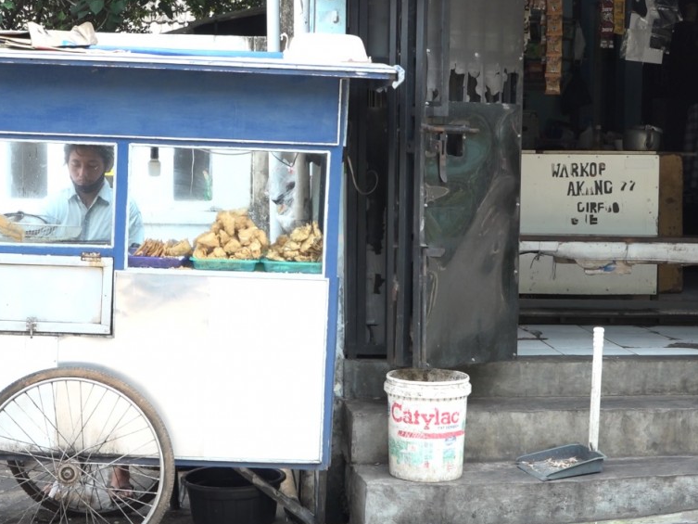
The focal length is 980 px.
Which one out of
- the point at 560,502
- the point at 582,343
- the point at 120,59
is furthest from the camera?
the point at 582,343

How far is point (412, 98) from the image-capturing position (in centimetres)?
519

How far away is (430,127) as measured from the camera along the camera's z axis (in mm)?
5042

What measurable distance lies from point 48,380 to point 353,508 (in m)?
1.76

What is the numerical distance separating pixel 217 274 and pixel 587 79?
758 centimetres

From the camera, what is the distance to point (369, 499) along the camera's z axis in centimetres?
492

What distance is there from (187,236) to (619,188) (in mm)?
4401

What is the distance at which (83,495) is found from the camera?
485 cm

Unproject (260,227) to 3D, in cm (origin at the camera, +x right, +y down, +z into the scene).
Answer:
(-44, -17, 481)

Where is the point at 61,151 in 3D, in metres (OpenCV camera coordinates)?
(-1.34, -0.51, 4.52)

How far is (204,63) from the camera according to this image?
4.32 metres

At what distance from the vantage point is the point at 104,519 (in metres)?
4.77

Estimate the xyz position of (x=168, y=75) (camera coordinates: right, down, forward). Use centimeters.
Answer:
(-83, -85, 447)

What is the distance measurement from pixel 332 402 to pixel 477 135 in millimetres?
1728

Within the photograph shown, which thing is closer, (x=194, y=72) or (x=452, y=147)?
(x=194, y=72)

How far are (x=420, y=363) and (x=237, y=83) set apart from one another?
174cm

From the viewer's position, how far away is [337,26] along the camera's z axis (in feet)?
17.9

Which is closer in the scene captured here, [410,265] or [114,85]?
[114,85]

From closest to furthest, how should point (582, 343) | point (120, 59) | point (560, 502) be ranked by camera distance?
point (120, 59) < point (560, 502) < point (582, 343)

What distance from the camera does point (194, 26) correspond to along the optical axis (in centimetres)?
758

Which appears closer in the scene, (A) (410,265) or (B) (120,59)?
(B) (120,59)

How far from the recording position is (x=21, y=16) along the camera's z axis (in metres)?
7.93

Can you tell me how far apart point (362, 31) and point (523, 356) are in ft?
6.92
